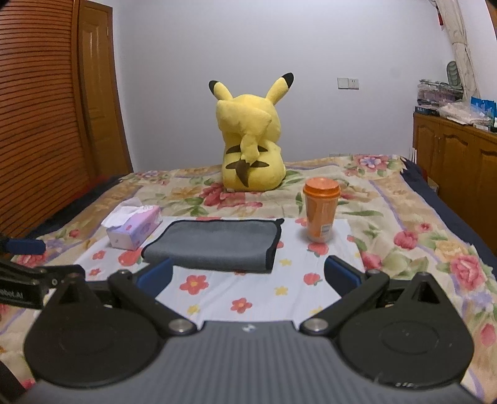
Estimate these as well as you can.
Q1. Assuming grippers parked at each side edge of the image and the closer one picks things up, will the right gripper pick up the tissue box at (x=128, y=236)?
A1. No.

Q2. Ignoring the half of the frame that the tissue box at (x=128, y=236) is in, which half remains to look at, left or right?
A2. Right.

